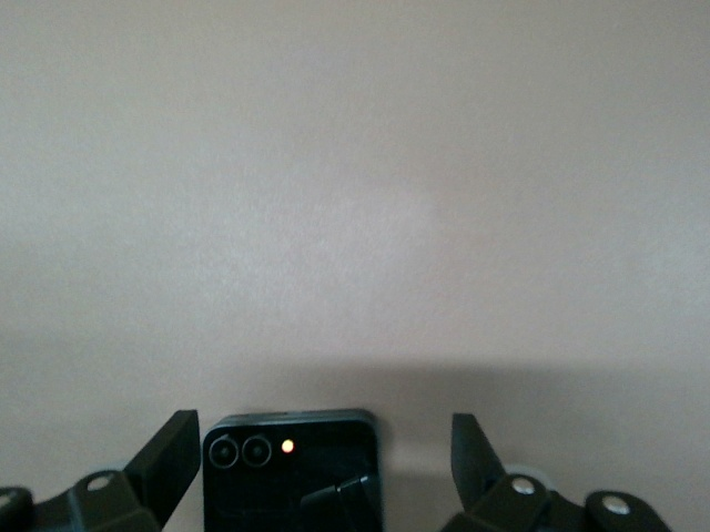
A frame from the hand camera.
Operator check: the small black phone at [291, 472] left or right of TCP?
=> Left
